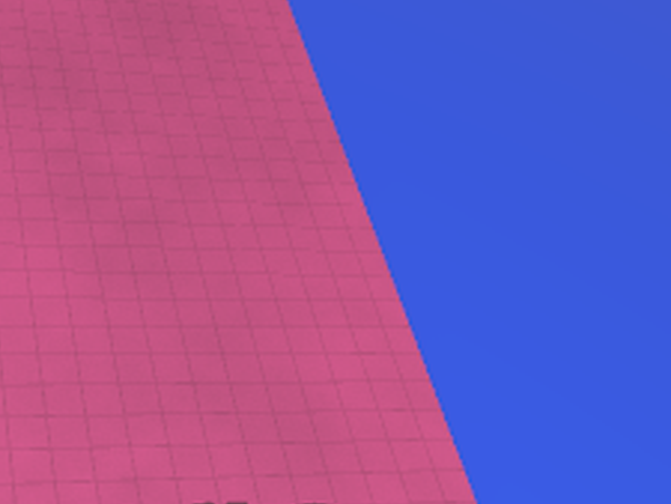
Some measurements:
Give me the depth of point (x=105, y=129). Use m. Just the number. 0.43
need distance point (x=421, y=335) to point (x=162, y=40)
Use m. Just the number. 0.14
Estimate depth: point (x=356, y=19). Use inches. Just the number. 20
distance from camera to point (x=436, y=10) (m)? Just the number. 0.53
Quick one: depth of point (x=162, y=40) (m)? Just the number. 0.47
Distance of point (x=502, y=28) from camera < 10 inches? No.
